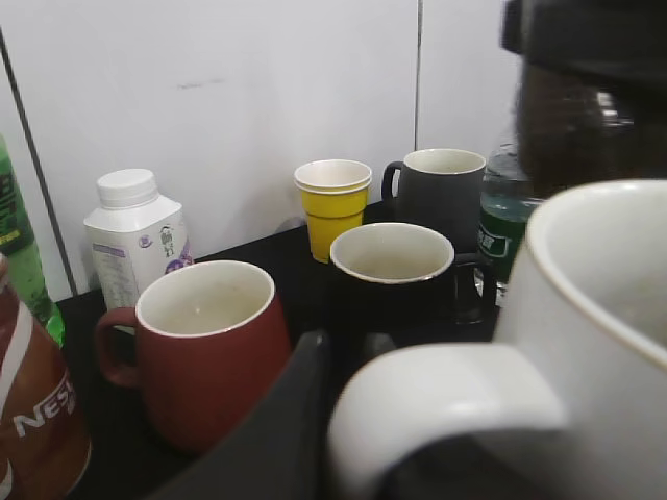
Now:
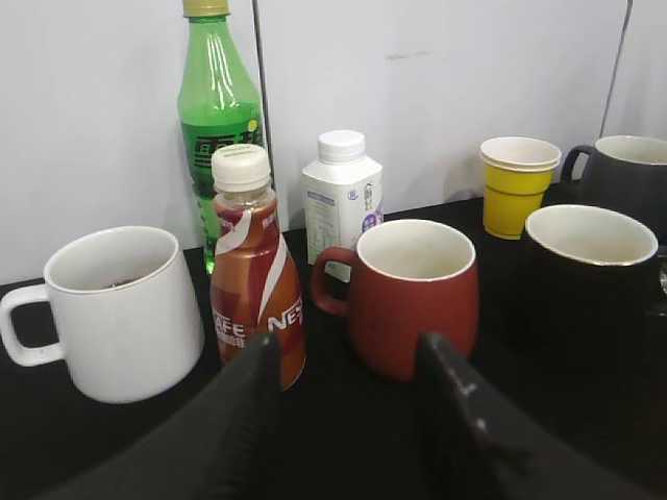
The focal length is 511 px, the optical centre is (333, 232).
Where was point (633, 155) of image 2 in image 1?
[437, 167]
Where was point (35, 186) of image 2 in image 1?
out of view
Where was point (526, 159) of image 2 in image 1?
[339, 181]
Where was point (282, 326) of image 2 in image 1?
[38, 423]
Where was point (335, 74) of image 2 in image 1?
[117, 108]
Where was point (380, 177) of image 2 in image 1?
[181, 217]
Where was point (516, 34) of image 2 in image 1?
[314, 58]
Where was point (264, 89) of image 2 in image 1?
[28, 133]
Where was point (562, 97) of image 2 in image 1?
[371, 117]
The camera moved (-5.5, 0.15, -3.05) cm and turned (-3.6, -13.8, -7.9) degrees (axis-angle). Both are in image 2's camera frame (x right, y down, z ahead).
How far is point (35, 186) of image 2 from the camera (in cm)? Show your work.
Same point in image 1: out of view, so can't triangulate
Depth ~ 42.1 cm
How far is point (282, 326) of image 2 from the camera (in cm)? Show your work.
Same point in image 1: (38, 423)
Lens distortion: small
Corrected for the turn = (38, 423) rotated by (3.6, 13.8, 7.9) degrees = (170, 341)
Disparity in x = 170 - 282 = -112 px
Pixels from centre = 170 - 333 = -163 px
Depth = (focal length * move right - pixels from centre * move ahead) / disparity = (511 * (-5.5) - (-163) * (-3.05)) / (-112) = (-2810.5 - 497.15) / (-112) = -3307.65 / (-112) = 29.5 cm
